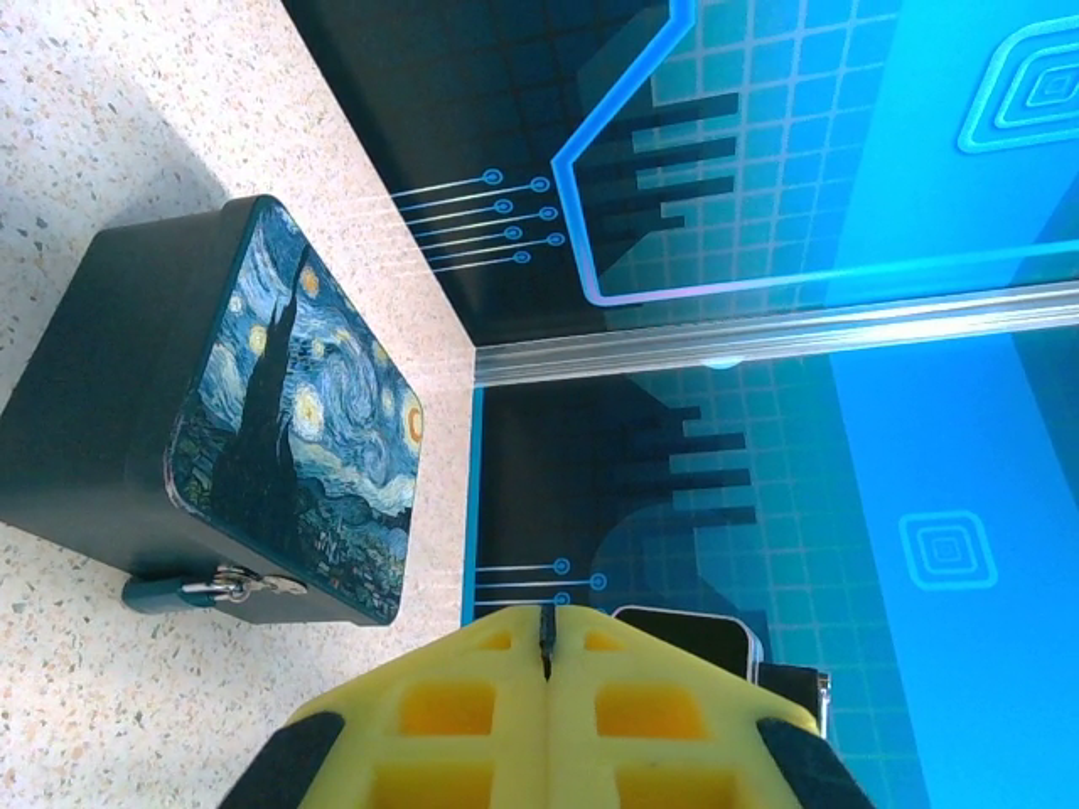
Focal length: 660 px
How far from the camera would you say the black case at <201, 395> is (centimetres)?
20.3
